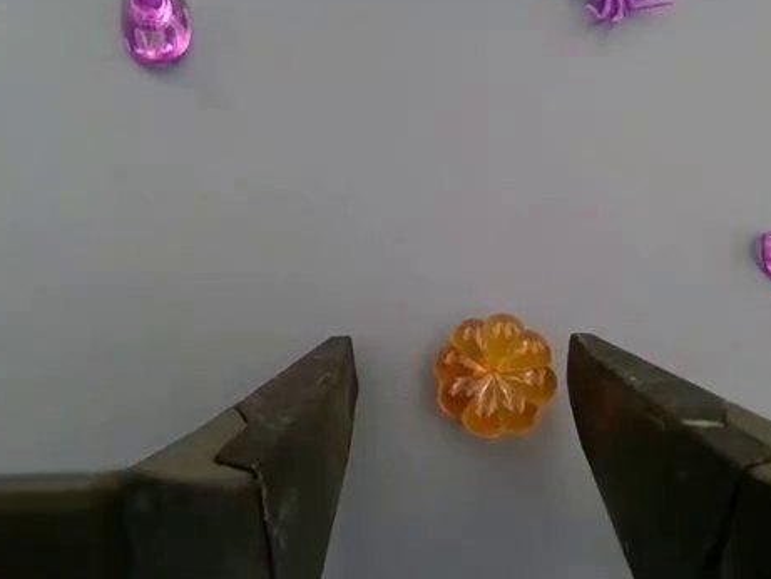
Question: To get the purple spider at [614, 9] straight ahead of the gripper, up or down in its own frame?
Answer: up

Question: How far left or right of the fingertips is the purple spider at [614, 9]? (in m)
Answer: right: 0.046 metres

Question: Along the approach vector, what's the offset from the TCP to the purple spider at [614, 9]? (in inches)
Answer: approximately 2.6 inches

